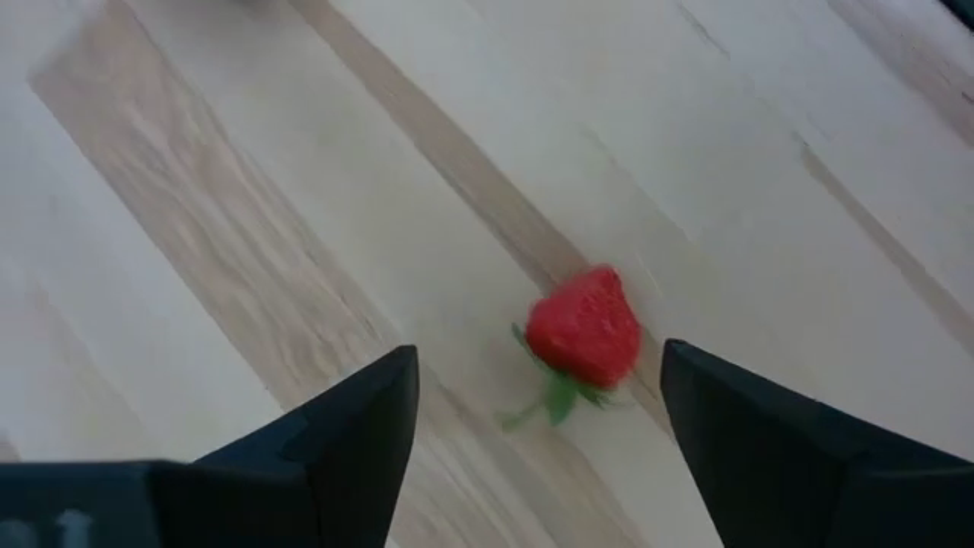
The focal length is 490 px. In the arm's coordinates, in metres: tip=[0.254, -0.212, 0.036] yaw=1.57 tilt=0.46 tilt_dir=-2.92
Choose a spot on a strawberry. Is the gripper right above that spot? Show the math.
Strawberry: pixel (585, 328)
Where the gripper would land: (539, 358)
Gap right in the image ≈ 0.012 m
Gap up in the image ≈ 0.008 m
Image right, in the arm's axes = (cos(yaw), sin(yaw)) = (cos(1.57), sin(1.57)) = (0.001, 1.000)
Image up, in the arm's axes = (-sin(yaw), cos(yaw)) = (-1.000, 0.001)
Move = gap right × image right + gap up × image up = 0.012 × (0.001, 1.000) + 0.008 × (-1.000, 0.001) = (-0.008, 0.012) m
New position = tip + move = (0.254, -0.212) + (-0.008, 0.012) = (0.246, -0.200) m
Length of the move = √((-0.008)² + 0.012²) = 0.014 m
Lined up (within 0.02 m)? 0.014 < 0.02, so yes
